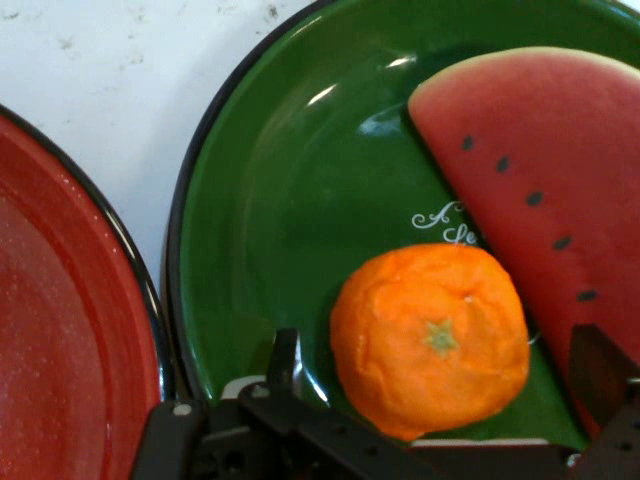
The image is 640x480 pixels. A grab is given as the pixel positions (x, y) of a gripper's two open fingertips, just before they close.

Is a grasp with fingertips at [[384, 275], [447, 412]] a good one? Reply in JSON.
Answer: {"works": false, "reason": "too_narrow"}

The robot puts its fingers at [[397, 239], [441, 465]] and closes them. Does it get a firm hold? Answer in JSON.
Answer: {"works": true}

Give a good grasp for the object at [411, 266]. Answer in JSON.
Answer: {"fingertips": [[360, 238], [475, 456]]}

